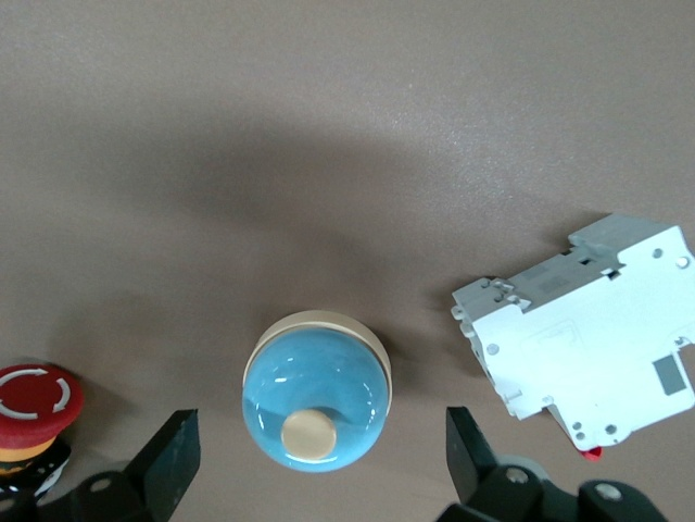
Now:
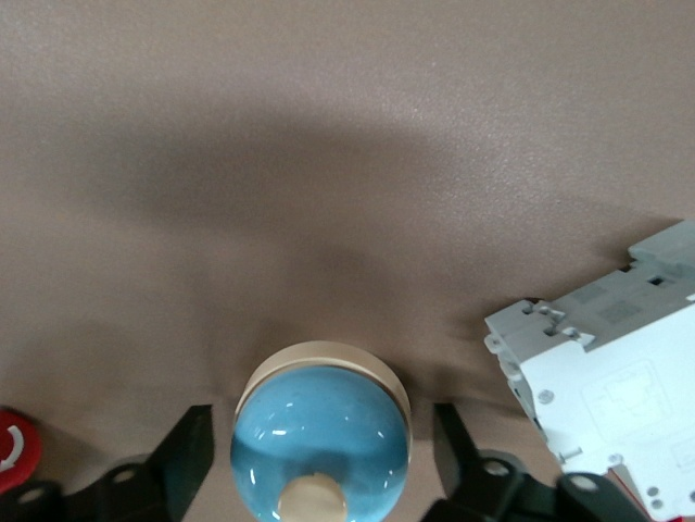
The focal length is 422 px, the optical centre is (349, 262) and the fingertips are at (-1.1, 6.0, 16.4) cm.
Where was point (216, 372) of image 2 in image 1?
[230, 335]
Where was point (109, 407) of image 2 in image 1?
[138, 365]
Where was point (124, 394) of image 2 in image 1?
[152, 354]
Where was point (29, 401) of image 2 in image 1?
[72, 359]
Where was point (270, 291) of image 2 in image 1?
[276, 268]
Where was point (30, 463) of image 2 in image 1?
[76, 409]
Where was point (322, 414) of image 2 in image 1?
[317, 365]
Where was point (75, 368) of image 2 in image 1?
[111, 331]
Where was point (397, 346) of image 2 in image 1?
[380, 315]
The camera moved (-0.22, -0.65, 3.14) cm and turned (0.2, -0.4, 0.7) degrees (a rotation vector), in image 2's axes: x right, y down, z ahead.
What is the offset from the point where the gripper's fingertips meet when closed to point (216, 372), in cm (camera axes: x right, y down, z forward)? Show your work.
Match in image 1: (230, 335)
Lens distortion: small
Without the rotation = (230, 335) rotated by (-0.2, 0.4, -0.7) degrees = (234, 338)
Parallax in y = 338 - 372 = -34 px
Pixels from centre = 338 - 262 = 76 px
Depth = (focal length * move down - pixels from centre * move ahead) / parallax = (422 * (-0.65) - 76 * 3.14) / (-34) = (-274.3 - 238.64) / (-34) = -512.94 / (-34) = 15.1 cm
Right of the camera = (x - centre x) * depth / focal length = (216 - 349) * 15.1 / 422 = -4.8 cm
Down from the camera = (y - centre y) * depth / focal length = (372 - 262) * 15.1 / 422 = 3.9 cm
Offset = (right, down, depth) - fingertips = (-4.8, 3.9, 15.1) - (-1.1, 6.0, 16.4) = (-3.7, -2.1, -1.3) cm
If I closed now, would that point be between the fingertips? no
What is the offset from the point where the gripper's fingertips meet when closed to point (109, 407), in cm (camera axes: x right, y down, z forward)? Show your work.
Match in image 1: (138, 365)
Lens distortion: small
Without the rotation = (138, 365) rotated by (-0.2, 0.4, -0.7) degrees = (143, 369)
Parallax in y = 369 - 407 = -38 px
Pixels from centre = 369 - 262 = 107 px
Depth = (focal length * move down - pixels from centre * move ahead) / parallax = (422 * (-0.65) - 107 * 3.14) / (-38) = (-274.3 - 335.98) / (-38) = -610.28 / (-38) = 16.1 cm
Right of the camera ~ -9.3 cm
Down from the camera ~ 5.6 cm
Offset = (right, down, depth) - fingertips = (-9.3, 5.6, 16.1) - (-1.1, 6.0, 16.4) = (-8.2, -0.4, -0.3) cm
If I closed now, would that point be between the fingertips? no
